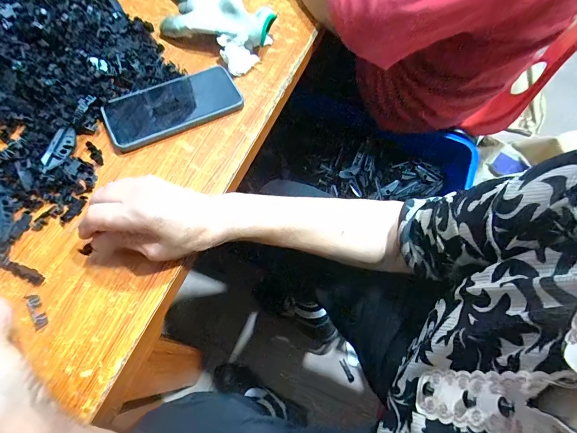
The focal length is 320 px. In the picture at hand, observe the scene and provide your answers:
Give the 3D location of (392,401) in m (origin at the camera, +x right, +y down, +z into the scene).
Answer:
(0.100, 0.177, 0.309)

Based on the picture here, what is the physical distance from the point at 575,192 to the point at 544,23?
1.576 ft

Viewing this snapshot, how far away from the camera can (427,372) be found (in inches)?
11.12

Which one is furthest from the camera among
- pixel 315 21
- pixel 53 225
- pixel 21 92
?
pixel 315 21

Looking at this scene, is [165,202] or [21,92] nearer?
[165,202]

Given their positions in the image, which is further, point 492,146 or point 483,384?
point 492,146

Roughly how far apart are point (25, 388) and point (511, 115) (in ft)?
2.974

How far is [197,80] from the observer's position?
426 millimetres

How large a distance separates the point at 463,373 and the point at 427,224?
0.445ft

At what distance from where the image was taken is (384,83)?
62.9 centimetres

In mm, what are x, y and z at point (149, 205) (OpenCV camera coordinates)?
(-123, -10, 284)

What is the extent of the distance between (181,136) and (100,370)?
262 millimetres

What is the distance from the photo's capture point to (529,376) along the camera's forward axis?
19.9 centimetres

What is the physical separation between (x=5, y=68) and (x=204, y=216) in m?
0.341

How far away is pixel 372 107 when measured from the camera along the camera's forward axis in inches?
27.97

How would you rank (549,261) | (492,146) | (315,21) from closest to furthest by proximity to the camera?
(549,261) < (315,21) < (492,146)

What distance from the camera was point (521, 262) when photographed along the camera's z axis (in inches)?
9.54

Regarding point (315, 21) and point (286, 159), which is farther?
point (286, 159)

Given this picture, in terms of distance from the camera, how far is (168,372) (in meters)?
0.732

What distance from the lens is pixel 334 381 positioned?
81.9cm

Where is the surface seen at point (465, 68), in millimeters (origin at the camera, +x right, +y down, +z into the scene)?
(321, -269, 583)

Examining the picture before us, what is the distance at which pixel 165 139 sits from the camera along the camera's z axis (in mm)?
392

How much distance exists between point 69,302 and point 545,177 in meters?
0.426
